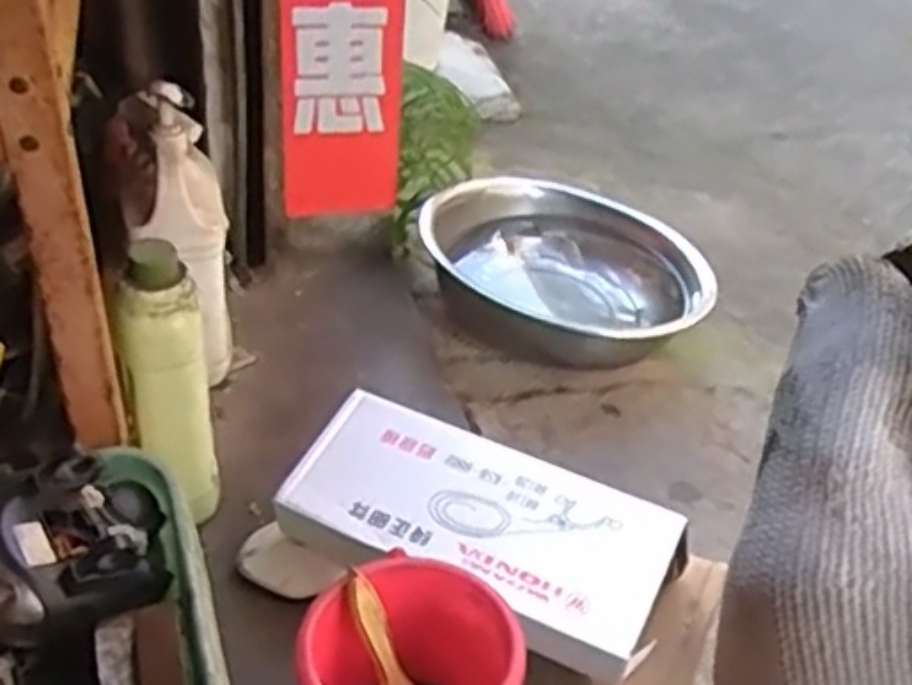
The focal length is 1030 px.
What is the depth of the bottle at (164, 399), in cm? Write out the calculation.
Edges: (152, 238), (195, 524)
Real span: about 23.8 cm
Span in pixels = sqrt((195 - 152)^2 + (524 - 238)^2) = 289 px
Distance from the camera = focal length * real span / span in pixels = 1030 * 23.8 / 289 = 84.8 cm
